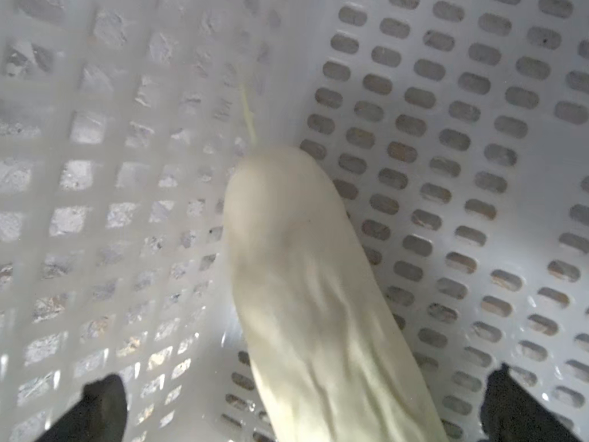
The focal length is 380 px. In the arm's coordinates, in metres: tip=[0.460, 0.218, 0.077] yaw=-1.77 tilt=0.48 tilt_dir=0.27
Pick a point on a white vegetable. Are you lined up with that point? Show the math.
White vegetable: pixel (349, 406)
Spot straight below the gripper: (307, 380)
Error right in the image ≈ 0.011 m
Error up in the image ≈ -0.006 m
Image right, in the arm's axes = (cos(yaw), sin(yaw)) = (cos(-1.77), sin(-1.77)) = (-0.198, -0.980)
Image up, in the arm's axes = (-sin(yaw), cos(yaw)) = (0.980, -0.198)
Move = error right × image right + error up × image up = 0.011 × (-0.198, -0.980) + (-0.006) × (0.980, -0.198) = (-0.008, -0.010) m
Goal = tip + move = (0.460, 0.218) + (-0.008, -0.010) = (0.452, 0.208) m
Length of the move = √((-0.008)² + (-0.010)²) = 0.013 m
Lined up (within 0.02 m)? 0.013 < 0.02, so yes
